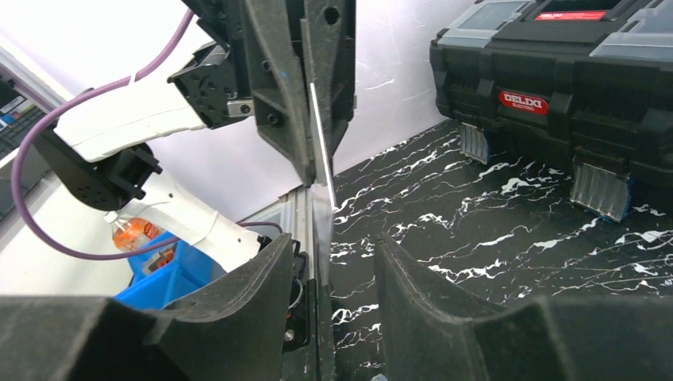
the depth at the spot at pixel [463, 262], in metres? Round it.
0.52 metres.
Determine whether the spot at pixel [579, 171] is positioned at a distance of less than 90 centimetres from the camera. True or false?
True.
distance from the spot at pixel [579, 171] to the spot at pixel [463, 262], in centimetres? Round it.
20 centimetres.
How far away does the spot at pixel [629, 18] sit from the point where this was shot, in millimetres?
380 millimetres.
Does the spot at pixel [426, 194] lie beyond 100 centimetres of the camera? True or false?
False.
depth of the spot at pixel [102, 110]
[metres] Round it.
0.34 metres.
